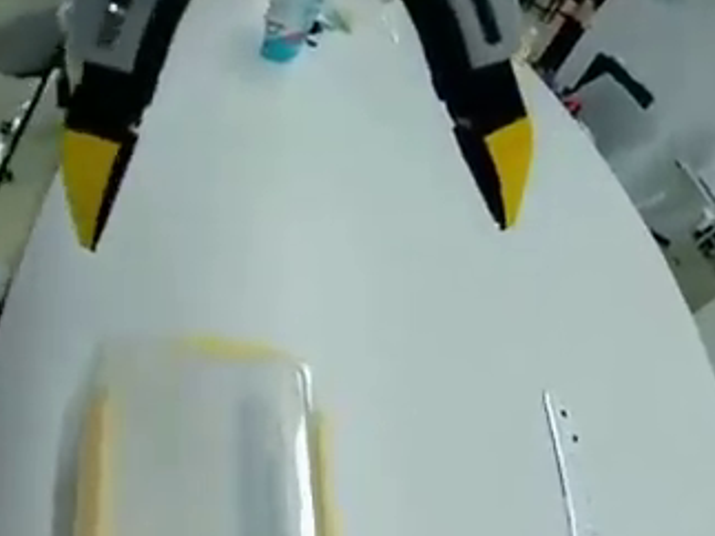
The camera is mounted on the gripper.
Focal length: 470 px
<question>The lid seen at [204, 479] is how far from the camera?</question>
<answer>12 inches from the camera.</answer>
<question>What is the depth value of point [417, 339]?</question>
<answer>Estimated at 19 inches.</answer>
<question>I need to know which of point [74, 393] and point [527, 193] is farther from the camera.</question>
<answer>I think point [527, 193].</answer>
<question>Say which is nearer to the lens: point [218, 297] or point [253, 501].</question>
<answer>That's point [253, 501].</answer>
<question>In this picture, how far from the camera is point [47, 275]?</question>
<answer>About 14 inches.</answer>
<question>What is the depth value of point [253, 249]?</question>
<answer>19 inches.</answer>
